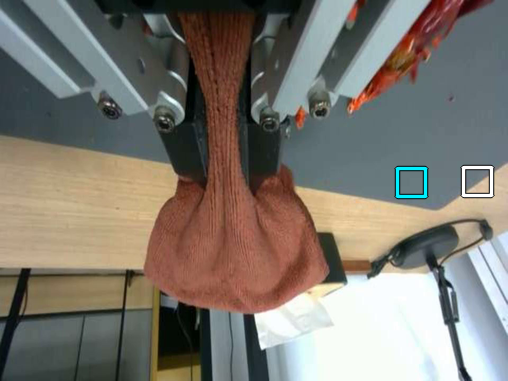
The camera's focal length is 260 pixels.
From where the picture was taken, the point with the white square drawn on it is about 46.1 centimeters away.
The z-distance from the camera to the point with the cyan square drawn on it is 42.3 centimeters.
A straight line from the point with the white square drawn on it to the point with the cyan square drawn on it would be 14.5 centimeters long.
